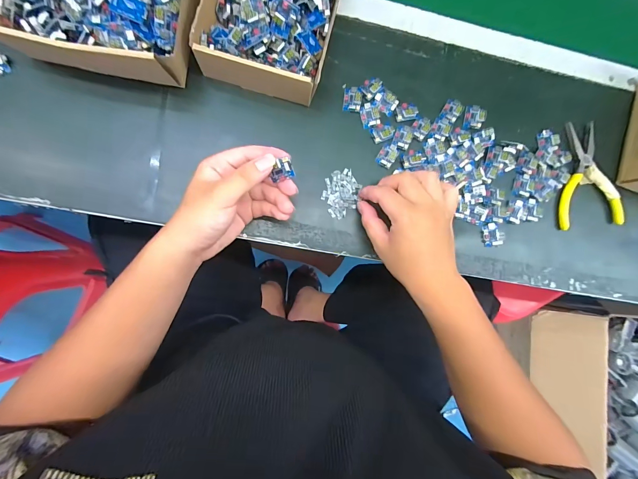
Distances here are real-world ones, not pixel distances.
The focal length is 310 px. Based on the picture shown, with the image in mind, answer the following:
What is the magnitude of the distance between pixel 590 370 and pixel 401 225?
2.840 ft

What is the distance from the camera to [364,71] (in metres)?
0.410

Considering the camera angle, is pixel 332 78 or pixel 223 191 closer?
pixel 223 191

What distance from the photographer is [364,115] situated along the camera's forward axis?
399 mm

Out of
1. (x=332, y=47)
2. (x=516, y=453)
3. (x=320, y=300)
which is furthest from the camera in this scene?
(x=320, y=300)

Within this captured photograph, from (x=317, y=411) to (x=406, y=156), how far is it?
309mm

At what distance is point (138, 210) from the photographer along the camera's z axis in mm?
369

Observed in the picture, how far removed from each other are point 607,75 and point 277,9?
0.489 meters

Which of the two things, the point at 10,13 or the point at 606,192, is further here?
the point at 606,192

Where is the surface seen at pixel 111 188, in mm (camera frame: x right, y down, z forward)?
(-242, -59, 364)

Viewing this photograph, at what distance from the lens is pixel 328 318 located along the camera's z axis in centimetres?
83.6

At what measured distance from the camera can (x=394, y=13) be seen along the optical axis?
0.419 m

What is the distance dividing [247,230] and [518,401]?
357mm

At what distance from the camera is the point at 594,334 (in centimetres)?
81.6

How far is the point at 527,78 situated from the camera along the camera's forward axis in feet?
1.452

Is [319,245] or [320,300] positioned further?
[320,300]

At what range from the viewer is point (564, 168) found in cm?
43.1

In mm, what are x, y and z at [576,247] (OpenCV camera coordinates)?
(360, 12, 435)

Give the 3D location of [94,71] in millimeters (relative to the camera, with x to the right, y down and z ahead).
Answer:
(-244, -182, 337)

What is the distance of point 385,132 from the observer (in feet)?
1.299

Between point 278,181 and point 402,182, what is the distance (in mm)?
138

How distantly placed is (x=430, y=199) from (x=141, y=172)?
33.6 centimetres

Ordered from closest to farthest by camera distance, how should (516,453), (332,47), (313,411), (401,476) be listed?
1. (401,476)
2. (313,411)
3. (516,453)
4. (332,47)
